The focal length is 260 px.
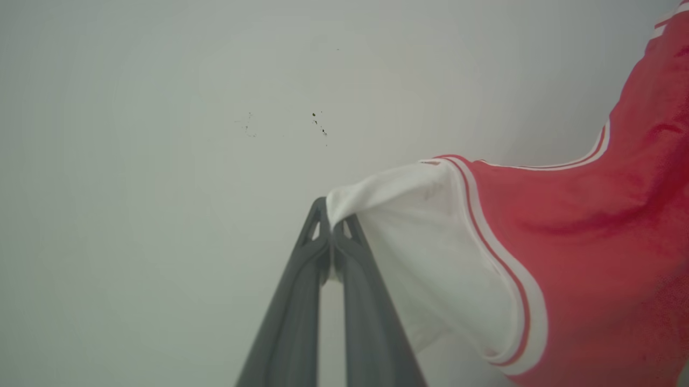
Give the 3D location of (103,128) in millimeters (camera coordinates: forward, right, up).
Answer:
(351, -333, 78)

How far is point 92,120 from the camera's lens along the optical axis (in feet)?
1.140

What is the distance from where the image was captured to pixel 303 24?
39.0 cm

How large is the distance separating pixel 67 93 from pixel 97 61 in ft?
0.198

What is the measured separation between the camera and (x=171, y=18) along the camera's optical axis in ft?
1.163

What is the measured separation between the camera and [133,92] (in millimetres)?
355

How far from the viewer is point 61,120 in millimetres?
339

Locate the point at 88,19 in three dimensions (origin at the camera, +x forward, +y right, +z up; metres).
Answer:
(0.334, -0.348, 0.225)

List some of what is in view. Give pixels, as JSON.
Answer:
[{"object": "garment", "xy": [586, 241]}]

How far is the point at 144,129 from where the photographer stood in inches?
14.28

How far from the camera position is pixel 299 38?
391 mm

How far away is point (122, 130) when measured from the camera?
0.356 metres
